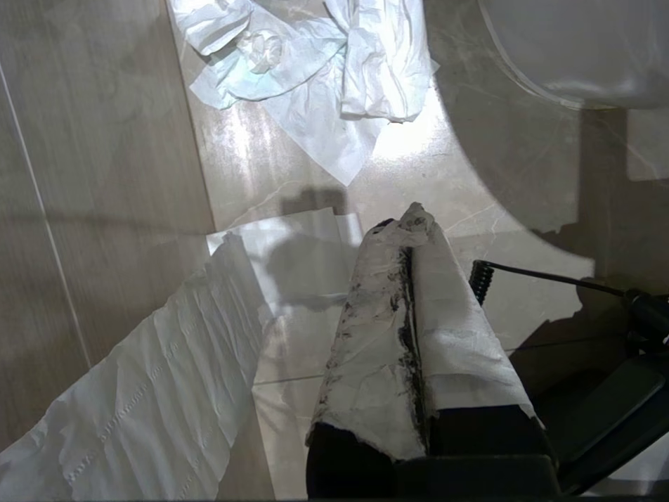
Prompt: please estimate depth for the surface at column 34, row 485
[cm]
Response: That's 13.2 centimetres.

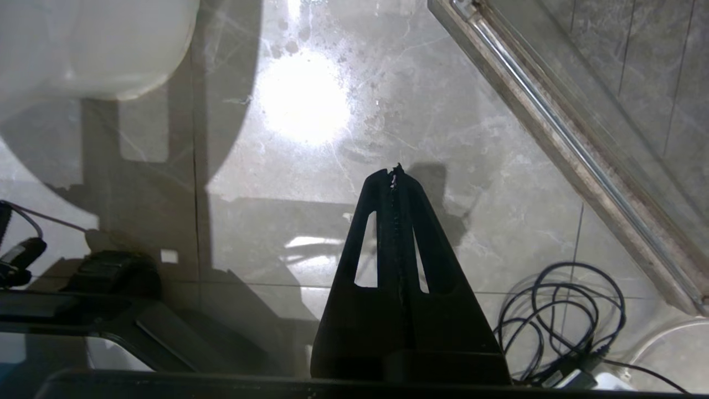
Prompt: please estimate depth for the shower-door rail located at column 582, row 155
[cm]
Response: That's 46.4 centimetres.

